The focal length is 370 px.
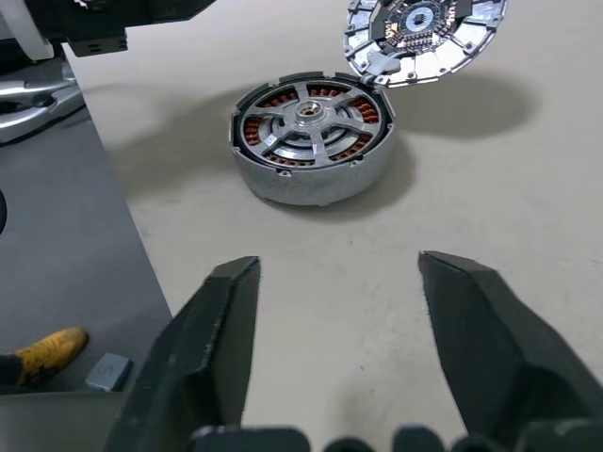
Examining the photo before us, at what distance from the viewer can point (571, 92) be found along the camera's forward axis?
22.7 cm

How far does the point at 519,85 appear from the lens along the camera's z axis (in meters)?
0.238

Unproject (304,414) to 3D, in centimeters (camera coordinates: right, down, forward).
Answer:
(0.2, 6.8, 13.5)

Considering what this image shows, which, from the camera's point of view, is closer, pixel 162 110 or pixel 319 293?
pixel 319 293

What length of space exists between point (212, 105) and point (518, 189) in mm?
203

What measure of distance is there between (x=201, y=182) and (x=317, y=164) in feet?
0.256

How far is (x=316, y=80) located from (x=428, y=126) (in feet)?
0.240

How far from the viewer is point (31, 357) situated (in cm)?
89.9

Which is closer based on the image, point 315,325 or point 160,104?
point 315,325

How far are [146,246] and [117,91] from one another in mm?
172

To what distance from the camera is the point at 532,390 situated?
0.211ft

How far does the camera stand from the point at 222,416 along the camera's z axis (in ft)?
0.218

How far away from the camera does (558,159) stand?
0.195m

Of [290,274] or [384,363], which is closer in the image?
[384,363]

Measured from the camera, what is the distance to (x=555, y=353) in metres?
0.064

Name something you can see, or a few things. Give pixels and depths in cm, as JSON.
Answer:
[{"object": "motor housing", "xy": [313, 137], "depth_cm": 18.9}, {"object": "spoked rotor", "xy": [311, 115], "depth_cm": 19.6}, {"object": "raised lid", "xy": [423, 33], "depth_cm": 19.8}]

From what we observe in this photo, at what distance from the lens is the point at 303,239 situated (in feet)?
0.604

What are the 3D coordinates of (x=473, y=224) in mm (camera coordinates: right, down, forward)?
(83, -2, 177)
